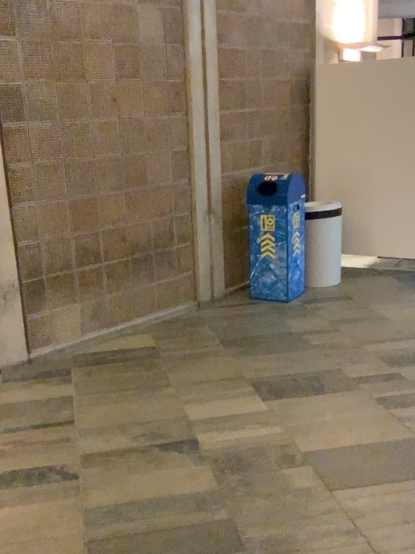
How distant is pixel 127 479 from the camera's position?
3151 mm

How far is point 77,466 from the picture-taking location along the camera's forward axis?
10.8ft

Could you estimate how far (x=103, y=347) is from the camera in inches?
191

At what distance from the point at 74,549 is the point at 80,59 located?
10.9ft

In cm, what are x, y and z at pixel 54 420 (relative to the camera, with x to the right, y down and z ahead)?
(-84, 78, 379)

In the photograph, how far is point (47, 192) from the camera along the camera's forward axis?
4.71 m

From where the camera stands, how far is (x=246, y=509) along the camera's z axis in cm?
288

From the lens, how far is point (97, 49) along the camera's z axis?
16.0ft

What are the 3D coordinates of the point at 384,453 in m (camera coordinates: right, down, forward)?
(0.83, 0.83, 3.29)

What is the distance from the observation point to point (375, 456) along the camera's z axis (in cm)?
326

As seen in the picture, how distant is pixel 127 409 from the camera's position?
388 cm

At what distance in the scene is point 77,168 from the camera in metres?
4.86

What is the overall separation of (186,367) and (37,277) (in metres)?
1.19

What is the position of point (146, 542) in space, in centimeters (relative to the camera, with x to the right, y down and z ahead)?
(-24, 103, 267)
